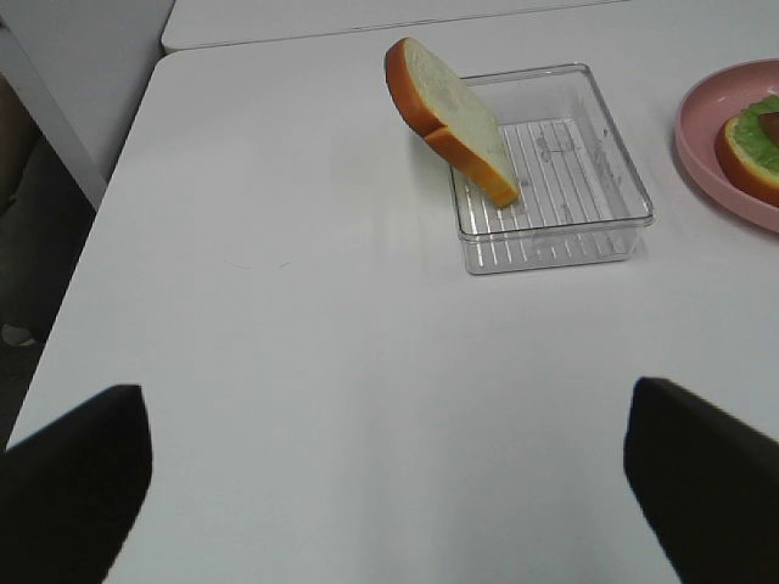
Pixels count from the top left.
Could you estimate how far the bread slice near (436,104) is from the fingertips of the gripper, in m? The bread slice near (436,104) sits 0.347 m from the gripper's fingertips.
